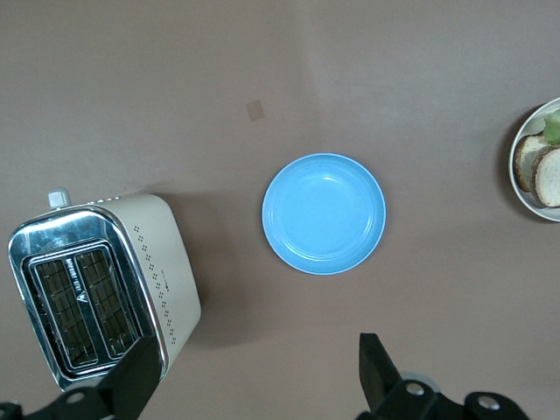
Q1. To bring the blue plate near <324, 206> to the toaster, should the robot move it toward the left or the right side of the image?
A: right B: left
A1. B: left

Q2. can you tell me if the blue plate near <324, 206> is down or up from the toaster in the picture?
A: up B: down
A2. A: up

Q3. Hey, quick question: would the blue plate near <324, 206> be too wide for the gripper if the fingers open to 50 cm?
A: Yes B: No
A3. B: No

